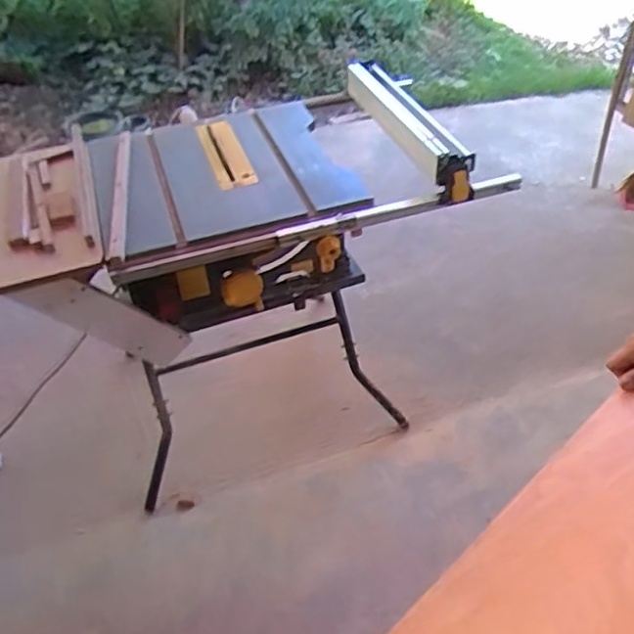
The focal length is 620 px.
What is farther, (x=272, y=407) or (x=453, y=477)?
(x=272, y=407)

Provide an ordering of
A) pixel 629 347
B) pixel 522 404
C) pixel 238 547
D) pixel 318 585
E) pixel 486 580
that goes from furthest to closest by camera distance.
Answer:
pixel 522 404 → pixel 238 547 → pixel 318 585 → pixel 629 347 → pixel 486 580

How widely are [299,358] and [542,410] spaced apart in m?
0.813

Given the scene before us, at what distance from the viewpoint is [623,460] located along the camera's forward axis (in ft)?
2.400

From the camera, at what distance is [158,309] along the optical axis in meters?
1.522

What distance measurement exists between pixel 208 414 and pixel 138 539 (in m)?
0.492

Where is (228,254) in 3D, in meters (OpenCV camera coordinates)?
(-0.203, -0.143, 1.423)

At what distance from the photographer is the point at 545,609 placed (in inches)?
23.92

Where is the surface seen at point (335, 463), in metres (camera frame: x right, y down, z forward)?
(0.058, 0.467, 1.977)

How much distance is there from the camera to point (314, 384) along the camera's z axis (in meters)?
2.115

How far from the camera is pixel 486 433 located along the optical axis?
1976 millimetres

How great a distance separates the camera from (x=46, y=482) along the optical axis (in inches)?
82.52

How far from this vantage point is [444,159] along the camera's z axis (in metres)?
1.426

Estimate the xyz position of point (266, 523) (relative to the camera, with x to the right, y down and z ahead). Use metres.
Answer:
(-0.148, 0.609, 1.824)

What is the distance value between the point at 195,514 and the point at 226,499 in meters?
0.102

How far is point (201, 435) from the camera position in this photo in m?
2.223

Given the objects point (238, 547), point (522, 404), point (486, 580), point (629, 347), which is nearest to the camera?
point (486, 580)

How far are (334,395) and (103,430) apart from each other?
2.668 ft

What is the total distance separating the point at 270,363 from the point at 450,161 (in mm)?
983

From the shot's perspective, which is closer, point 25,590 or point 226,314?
point 226,314

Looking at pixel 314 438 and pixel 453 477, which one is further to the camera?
pixel 314 438

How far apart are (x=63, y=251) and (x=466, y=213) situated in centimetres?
196.3

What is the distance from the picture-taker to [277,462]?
216.5 centimetres
